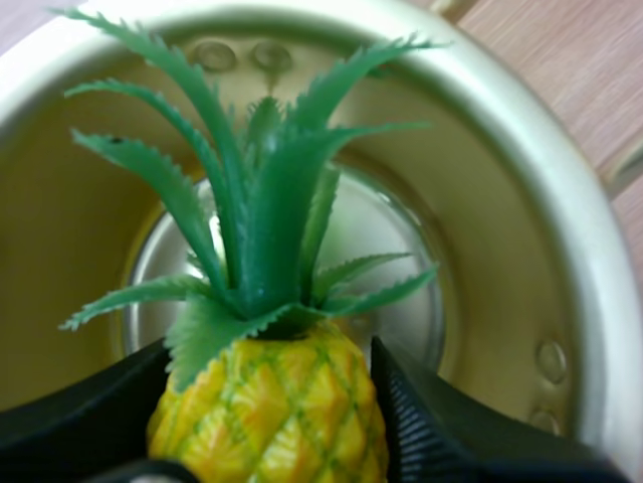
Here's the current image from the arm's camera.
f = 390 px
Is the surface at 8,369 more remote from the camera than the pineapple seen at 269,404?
yes
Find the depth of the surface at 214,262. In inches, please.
roughly 3.6 inches
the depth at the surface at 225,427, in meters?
roughly 0.070 meters
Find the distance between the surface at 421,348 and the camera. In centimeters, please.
roughly 14.5 centimeters
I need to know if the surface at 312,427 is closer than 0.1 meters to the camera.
yes
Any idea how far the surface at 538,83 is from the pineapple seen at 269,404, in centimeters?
roughly 15.1 centimeters
